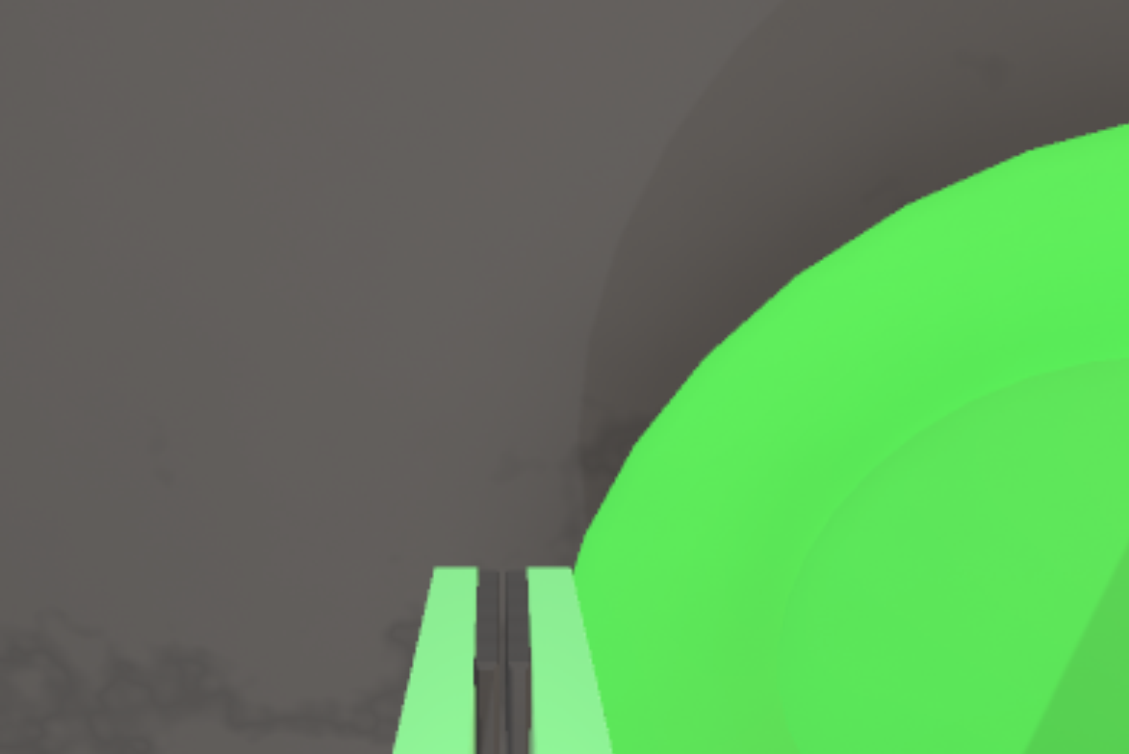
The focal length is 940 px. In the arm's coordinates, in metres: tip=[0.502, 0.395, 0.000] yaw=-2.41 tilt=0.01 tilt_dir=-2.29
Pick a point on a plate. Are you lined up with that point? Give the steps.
Plate: pixel (1043, 579)
Where the gripper would land: (499, 413)
Error right in the picture ≈ 0.087 m
Error up in the picture ≈ -0.027 m
Picture right, in the arm's axes = (cos(yaw), sin(yaw)) = (cos(-2.41), sin(-2.41)) = (-0.744, -0.668)
Picture up, in the arm's axes = (-sin(yaw), cos(yaw)) = (0.668, -0.744)
Move = error right · picture right + error up · picture up = 0.087 · (-0.744, -0.668) + (-0.027) · (0.668, -0.744) = (-0.083, -0.038) m
Target = tip + move = (0.502, 0.395) + (-0.083, -0.038) = (0.419, 0.357) m
Distance to move = √((-0.083)² + (-0.038)²) = 0.091 m
Lined up (within 0.02 m)? 0.091 ≥ 0.02, so no
